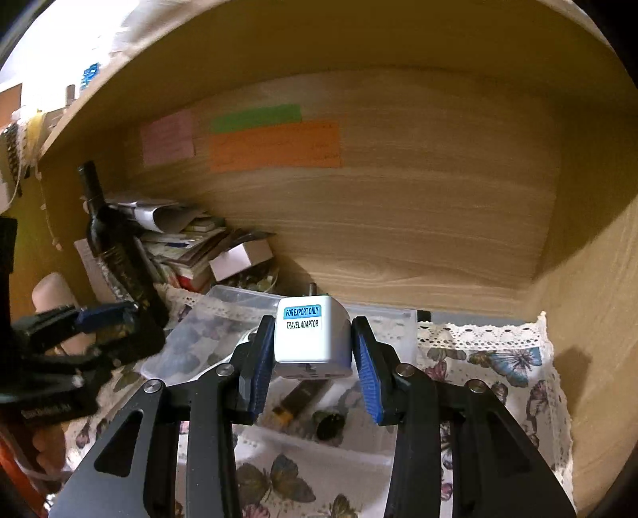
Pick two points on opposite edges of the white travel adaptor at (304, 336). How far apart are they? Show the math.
Physical size ≈ 3.5 cm
Endpoints: (273, 337), (351, 336)
Size in the image = √((351 − 273)² + (337 − 336)²) = 78 px
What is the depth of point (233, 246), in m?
0.336
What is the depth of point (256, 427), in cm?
21.2
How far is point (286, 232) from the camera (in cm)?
37.5
